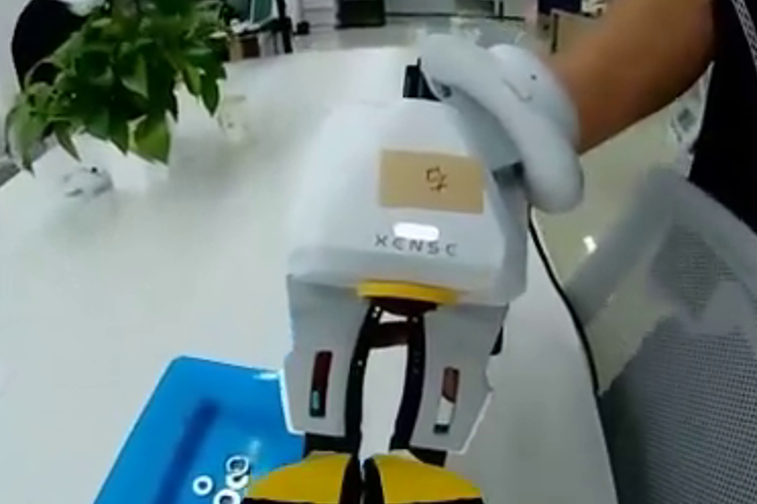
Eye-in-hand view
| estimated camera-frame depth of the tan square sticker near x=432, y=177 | 10.1 centimetres. |
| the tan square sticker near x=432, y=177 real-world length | 2.6 centimetres. |
